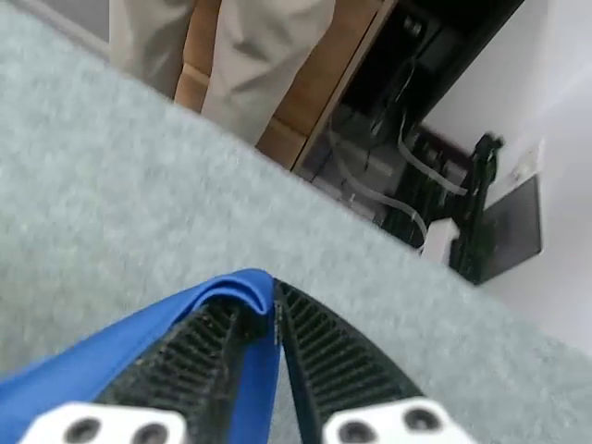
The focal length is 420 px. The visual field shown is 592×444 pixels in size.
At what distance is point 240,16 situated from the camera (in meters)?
0.553

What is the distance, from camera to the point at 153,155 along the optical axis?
33.5cm

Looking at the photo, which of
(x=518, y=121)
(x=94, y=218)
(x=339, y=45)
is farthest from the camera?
(x=518, y=121)

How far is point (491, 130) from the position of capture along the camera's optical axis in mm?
1085

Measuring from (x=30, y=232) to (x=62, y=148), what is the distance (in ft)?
0.239

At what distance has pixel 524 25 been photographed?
35.68 inches

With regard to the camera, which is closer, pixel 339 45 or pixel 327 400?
pixel 327 400

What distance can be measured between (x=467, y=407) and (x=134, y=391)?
0.279m

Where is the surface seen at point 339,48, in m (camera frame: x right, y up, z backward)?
(0.088, 0.297, -0.749)

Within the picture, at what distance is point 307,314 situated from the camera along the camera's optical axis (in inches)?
4.40

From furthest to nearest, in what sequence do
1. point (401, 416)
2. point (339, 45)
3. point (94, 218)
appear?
point (339, 45) → point (94, 218) → point (401, 416)

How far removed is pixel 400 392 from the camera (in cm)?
8.4

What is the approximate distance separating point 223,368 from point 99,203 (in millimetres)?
243

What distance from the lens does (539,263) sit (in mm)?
733

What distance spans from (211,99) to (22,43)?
361 mm

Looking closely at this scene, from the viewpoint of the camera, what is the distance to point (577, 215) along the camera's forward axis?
703mm

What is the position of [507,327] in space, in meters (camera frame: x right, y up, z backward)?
(0.173, -0.089, -0.336)

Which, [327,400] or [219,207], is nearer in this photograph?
[327,400]

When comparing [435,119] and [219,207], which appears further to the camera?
[435,119]

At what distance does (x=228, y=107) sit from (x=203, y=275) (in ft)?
1.489

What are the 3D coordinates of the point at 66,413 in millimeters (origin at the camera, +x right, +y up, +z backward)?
(-39, -34, -73)

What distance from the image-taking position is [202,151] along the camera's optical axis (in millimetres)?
351

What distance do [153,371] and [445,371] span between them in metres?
0.268
